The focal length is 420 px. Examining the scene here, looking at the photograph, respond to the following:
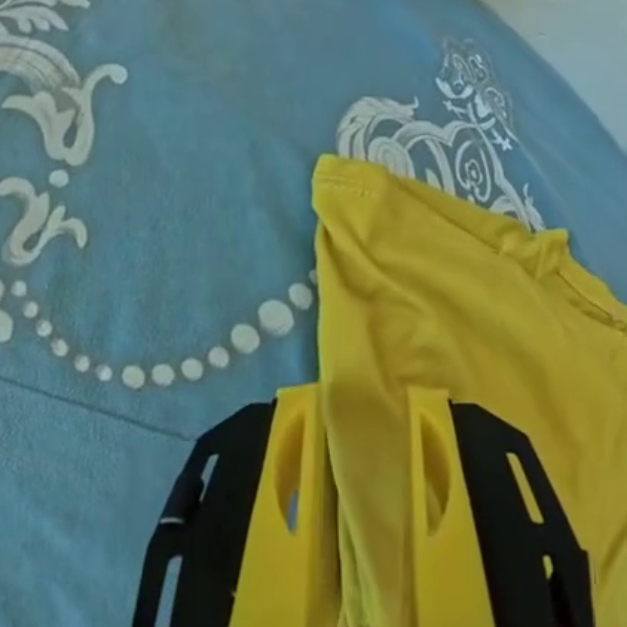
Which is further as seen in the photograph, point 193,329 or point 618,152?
point 618,152

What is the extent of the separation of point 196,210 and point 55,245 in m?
0.075

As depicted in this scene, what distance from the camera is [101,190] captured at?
0.664 feet

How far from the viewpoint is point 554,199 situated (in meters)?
0.376

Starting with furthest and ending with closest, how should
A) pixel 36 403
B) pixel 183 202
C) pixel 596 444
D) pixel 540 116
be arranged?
pixel 540 116 > pixel 596 444 > pixel 183 202 > pixel 36 403

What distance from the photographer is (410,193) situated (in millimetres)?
279

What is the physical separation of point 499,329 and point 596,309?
17.2 centimetres

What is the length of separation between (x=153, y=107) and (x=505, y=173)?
0.290m

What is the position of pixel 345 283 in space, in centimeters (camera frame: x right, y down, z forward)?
(1.8, -1.8, 24.4)

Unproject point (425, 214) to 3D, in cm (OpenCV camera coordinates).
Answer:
(7.5, -6.9, 27.8)

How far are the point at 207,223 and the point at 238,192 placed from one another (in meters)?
0.027

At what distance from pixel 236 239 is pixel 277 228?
25 mm

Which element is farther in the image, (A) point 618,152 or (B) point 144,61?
(A) point 618,152

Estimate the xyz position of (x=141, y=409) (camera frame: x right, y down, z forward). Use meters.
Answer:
(-0.083, 0.042, 0.188)

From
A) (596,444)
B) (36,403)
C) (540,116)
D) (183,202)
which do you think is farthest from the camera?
(540,116)

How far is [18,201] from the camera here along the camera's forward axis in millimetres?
183

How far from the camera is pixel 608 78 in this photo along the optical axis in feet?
1.444

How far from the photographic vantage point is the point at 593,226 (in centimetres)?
40.5

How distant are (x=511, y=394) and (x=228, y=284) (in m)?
0.221

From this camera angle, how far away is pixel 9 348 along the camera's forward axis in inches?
6.59

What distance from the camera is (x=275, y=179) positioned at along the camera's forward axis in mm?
245

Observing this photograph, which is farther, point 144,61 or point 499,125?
point 499,125

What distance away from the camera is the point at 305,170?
25.6 cm
